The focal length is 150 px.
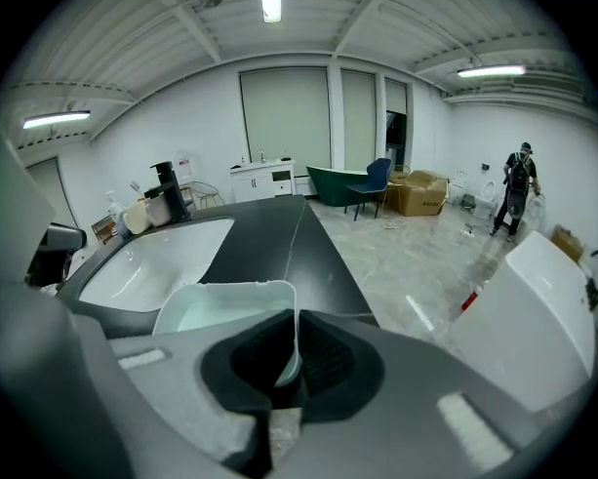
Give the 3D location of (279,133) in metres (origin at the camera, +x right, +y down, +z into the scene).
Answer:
(-0.353, -1.925, 2.293)

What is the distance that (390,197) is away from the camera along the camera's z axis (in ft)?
6.902

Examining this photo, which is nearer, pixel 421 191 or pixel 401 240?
pixel 401 240

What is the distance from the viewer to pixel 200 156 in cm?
216.7

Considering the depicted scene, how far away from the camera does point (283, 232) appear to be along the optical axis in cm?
26.5

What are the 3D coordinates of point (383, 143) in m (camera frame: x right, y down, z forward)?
(1.723, -1.937, 2.412)

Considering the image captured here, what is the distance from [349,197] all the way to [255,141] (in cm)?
195.9

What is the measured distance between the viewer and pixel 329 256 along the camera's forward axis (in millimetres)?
198

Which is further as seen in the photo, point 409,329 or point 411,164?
point 411,164

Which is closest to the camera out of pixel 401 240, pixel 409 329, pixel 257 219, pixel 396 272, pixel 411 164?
pixel 257 219

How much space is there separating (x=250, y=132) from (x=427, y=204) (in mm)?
3220

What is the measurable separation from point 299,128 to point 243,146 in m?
1.075

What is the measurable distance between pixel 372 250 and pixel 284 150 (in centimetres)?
230.5

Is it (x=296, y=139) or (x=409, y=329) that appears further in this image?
(x=296, y=139)

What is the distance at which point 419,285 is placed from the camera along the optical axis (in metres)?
0.933

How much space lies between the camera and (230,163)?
2.332 m

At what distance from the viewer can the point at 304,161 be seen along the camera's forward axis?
2.615 meters

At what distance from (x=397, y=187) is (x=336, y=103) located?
6.023 feet

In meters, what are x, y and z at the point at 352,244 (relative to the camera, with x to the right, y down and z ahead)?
(0.562, 0.052, 1.484)

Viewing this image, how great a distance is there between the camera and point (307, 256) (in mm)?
204

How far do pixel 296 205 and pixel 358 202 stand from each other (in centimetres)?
213.8

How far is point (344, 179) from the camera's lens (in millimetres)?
1992

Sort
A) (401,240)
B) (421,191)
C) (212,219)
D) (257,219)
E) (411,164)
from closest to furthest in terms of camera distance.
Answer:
1. (257,219)
2. (212,219)
3. (401,240)
4. (421,191)
5. (411,164)
